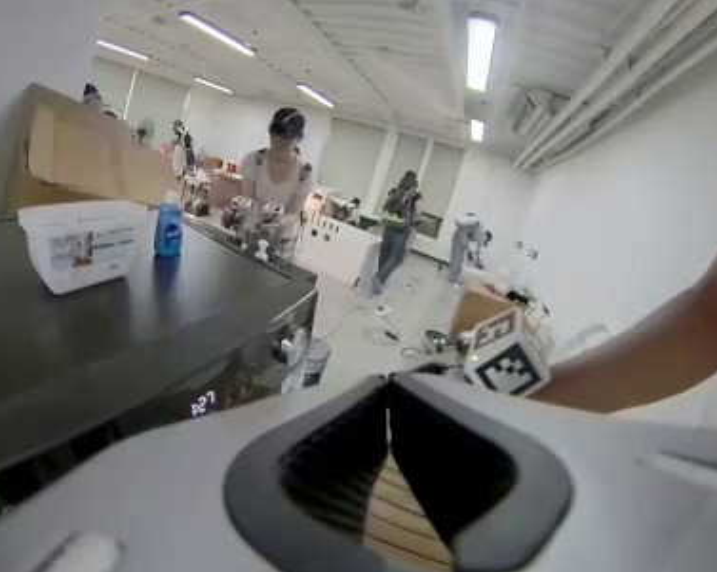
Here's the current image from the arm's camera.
Question: From where this photo was taken, how far away is pixel (137, 97) (m)?
Answer: about 4.12 m

Question: Need depth of pixel (246, 111) from the camera. (in m)
Answer: about 4.14 m

Question: Give me the depth of pixel (508, 37). (in m)
Answer: about 1.49 m

Question: hey which is further back, pixel (419, 151) or pixel (605, 305)
Answer: pixel (419, 151)

Question: Let me know whether pixel (175, 343) is farther from the camera than 0.2 m. True or false?
Answer: true

Question: Depth estimate for pixel (240, 103), please. (in m)
Answer: about 4.13 m

